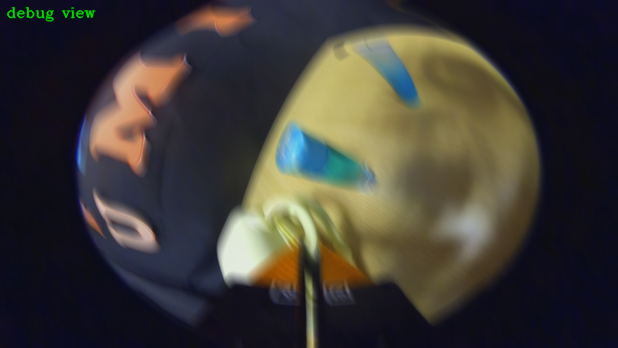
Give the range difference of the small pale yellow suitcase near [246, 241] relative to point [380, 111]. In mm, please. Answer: -44 mm
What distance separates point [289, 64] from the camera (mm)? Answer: 388 mm
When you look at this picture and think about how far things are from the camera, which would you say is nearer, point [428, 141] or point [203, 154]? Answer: point [428, 141]
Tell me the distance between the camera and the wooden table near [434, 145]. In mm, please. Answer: 155 mm
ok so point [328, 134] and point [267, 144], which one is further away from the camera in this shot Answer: point [267, 144]
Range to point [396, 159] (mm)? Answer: 199 mm
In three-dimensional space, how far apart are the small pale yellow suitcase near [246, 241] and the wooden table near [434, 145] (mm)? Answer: 298 mm
